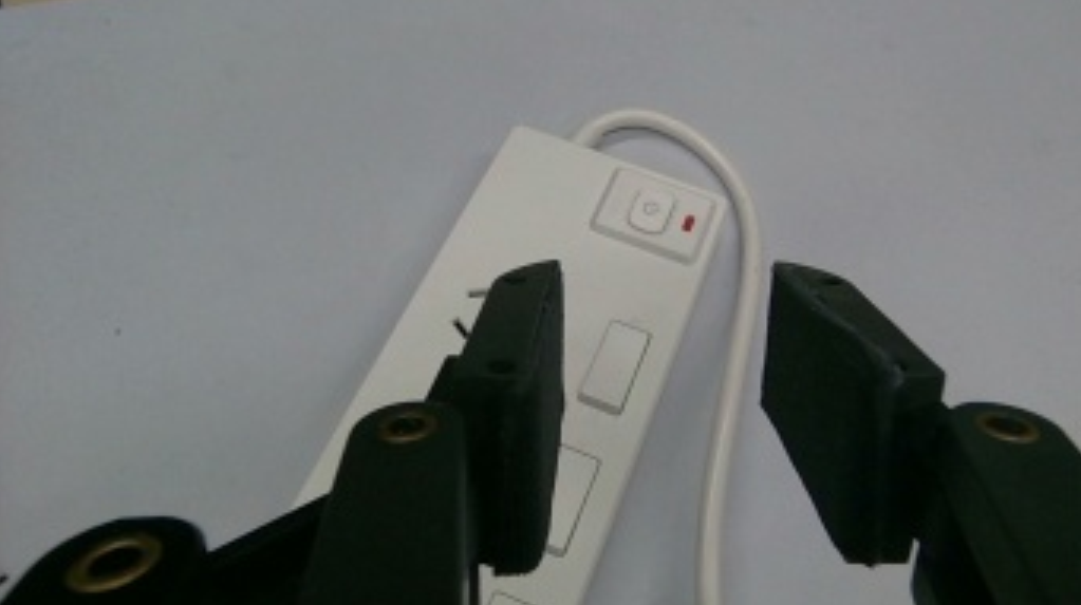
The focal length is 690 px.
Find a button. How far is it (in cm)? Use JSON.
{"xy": [616, 362], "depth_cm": 21.4}
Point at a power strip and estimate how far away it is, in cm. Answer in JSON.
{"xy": [569, 207], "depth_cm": 23.9}
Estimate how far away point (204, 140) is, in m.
0.271
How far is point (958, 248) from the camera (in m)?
0.269
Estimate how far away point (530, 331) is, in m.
0.090
